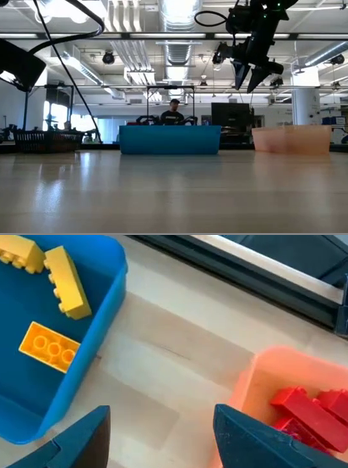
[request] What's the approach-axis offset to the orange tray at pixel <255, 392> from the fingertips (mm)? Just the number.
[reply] 151
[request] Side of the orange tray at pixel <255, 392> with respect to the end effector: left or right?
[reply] right
